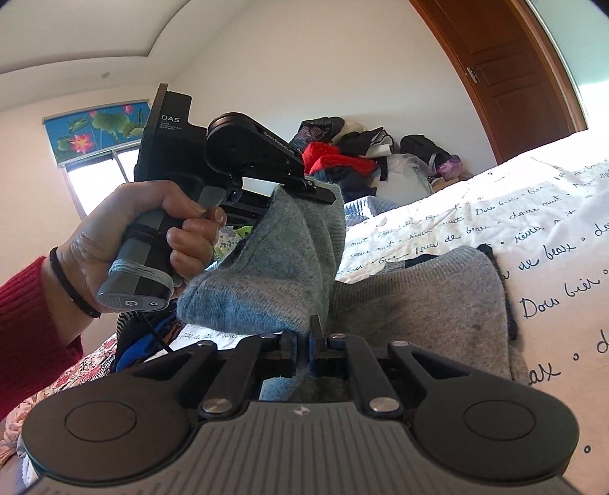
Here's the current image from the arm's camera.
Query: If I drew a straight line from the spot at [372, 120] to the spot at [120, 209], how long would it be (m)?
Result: 2.434
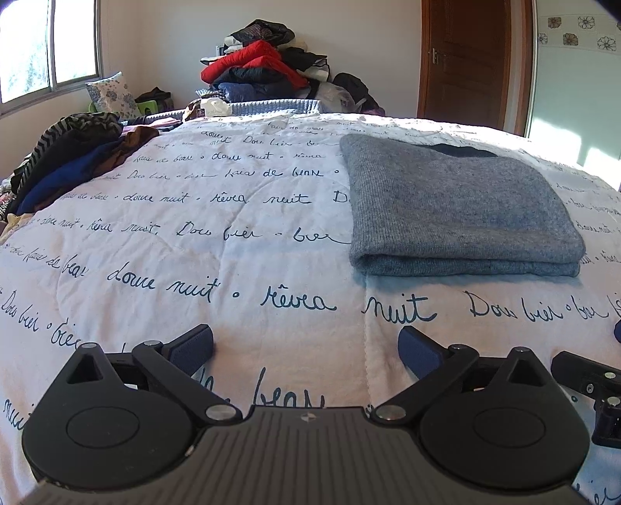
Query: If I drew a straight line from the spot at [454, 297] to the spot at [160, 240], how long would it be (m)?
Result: 0.229
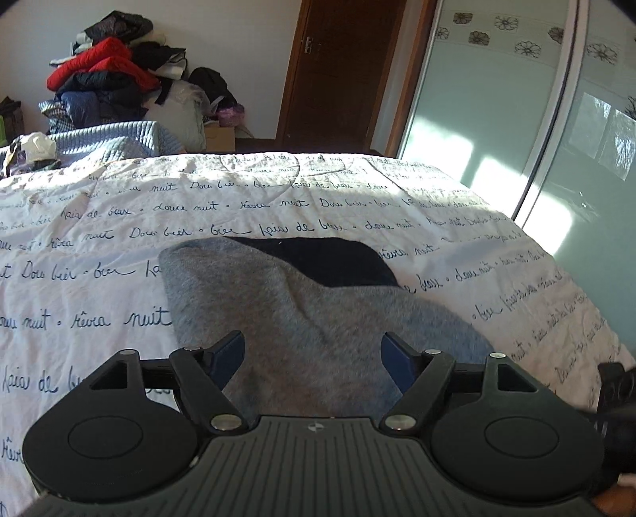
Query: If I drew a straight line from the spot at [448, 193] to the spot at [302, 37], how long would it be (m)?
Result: 2.040
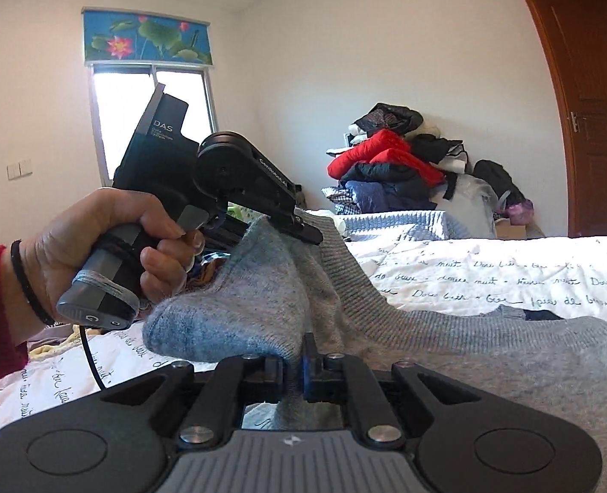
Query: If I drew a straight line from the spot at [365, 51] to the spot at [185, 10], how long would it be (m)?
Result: 1.717
